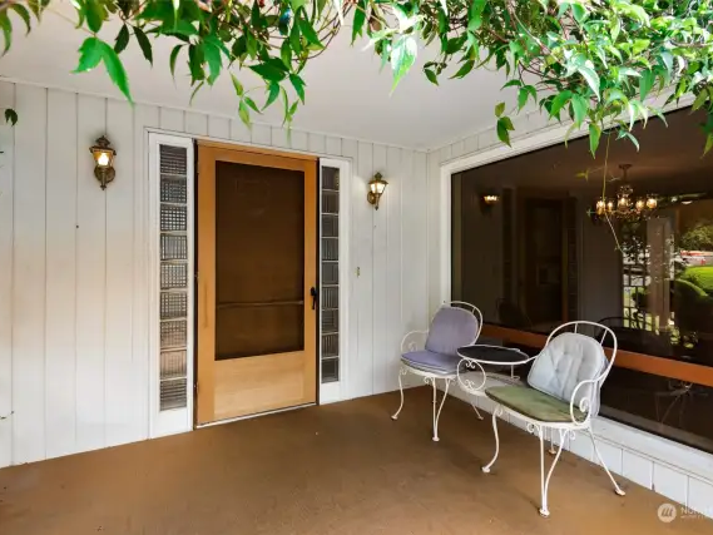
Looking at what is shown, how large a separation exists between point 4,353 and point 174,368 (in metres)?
1.05

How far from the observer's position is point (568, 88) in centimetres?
121

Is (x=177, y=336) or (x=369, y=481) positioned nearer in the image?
(x=369, y=481)

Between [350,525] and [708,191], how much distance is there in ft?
8.79

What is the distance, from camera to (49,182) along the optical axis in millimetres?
2611

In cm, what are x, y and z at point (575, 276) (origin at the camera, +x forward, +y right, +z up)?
(293, 163, -7)

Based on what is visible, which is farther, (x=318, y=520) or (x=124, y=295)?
(x=124, y=295)

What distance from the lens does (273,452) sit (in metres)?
2.77

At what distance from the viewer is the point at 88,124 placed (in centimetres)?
272

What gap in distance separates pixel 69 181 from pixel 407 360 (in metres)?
2.83

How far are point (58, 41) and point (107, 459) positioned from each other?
8.55 ft

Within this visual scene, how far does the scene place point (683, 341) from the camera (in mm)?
2324

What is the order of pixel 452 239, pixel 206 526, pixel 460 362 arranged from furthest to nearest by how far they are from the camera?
pixel 452 239 → pixel 460 362 → pixel 206 526

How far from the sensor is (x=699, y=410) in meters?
2.28

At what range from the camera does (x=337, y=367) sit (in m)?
3.75

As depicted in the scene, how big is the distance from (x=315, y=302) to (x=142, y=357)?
147 centimetres

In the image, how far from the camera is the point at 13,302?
2.52 meters

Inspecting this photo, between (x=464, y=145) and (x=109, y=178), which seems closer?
(x=109, y=178)

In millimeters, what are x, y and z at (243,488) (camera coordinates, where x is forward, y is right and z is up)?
(2339, -683, -1335)

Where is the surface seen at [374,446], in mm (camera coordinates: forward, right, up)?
(2877, 129, -1326)

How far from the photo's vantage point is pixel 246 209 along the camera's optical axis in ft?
11.0

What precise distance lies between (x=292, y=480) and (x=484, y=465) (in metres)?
1.27

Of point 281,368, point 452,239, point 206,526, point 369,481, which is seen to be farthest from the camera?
point 452,239
